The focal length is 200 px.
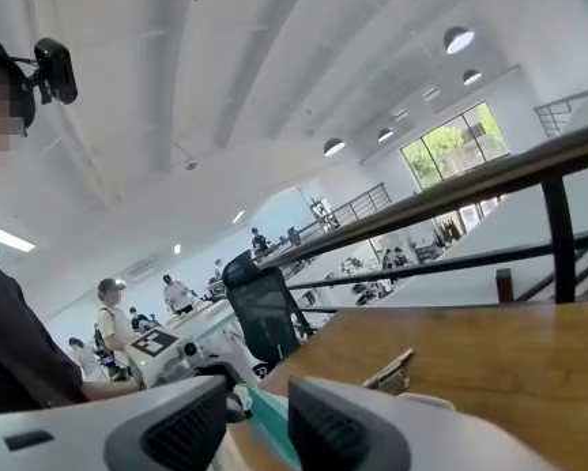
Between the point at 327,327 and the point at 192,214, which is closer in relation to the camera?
the point at 327,327

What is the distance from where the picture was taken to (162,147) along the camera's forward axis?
3.280 metres

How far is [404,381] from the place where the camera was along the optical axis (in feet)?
1.137

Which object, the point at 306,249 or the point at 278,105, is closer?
the point at 306,249

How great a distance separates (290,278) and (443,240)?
5.891m

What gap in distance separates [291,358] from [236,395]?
554 millimetres

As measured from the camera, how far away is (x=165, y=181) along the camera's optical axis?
398.9 cm

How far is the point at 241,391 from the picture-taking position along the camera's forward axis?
0.510ft

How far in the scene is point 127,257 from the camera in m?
3.467

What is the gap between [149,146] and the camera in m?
3.044

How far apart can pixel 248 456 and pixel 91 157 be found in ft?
11.743

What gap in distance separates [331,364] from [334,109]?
622.0 cm

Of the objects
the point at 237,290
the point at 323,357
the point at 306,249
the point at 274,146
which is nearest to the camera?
the point at 323,357

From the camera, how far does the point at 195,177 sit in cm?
440.7

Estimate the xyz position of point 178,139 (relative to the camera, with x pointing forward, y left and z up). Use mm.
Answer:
(3508, 2126, 1951)

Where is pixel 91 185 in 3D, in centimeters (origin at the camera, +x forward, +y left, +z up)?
(237.1, 316.3, 97.7)

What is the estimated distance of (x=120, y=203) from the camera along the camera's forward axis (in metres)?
3.381

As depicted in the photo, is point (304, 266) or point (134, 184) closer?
point (134, 184)

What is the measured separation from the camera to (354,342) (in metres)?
0.573

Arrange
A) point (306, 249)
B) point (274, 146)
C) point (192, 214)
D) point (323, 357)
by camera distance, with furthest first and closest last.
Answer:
point (274, 146)
point (192, 214)
point (306, 249)
point (323, 357)

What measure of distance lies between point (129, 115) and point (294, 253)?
10.404 feet

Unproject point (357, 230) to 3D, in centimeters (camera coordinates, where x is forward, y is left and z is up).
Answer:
(78.4, -23.8, 2.1)

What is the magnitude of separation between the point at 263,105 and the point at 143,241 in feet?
12.979
